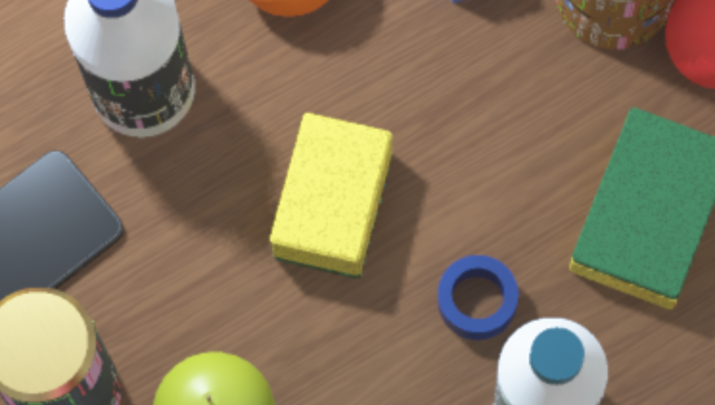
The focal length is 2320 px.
The camera sees the bottle near (549, 386) at a depth of 1.28 m.
Straight-line distance, pixel (683, 200) to pixel (299, 369): 0.25 m.
Pixel (345, 189) sits 1.40 m from the camera.
